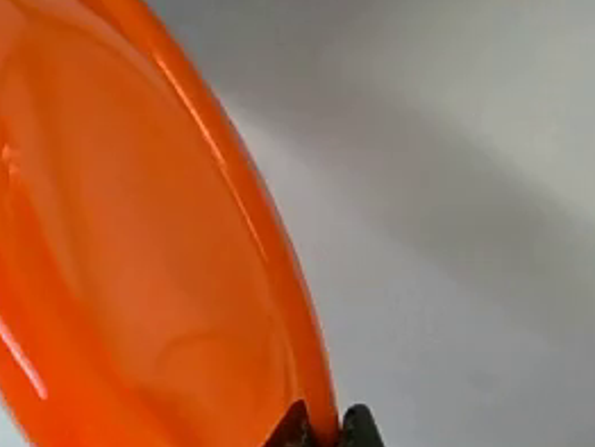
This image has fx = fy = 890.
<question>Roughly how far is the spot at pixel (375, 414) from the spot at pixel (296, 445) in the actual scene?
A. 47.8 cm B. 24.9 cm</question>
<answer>B.</answer>
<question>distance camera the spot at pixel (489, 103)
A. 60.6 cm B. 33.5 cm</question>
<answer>B.</answer>
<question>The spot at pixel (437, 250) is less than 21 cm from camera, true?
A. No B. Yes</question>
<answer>A.</answer>
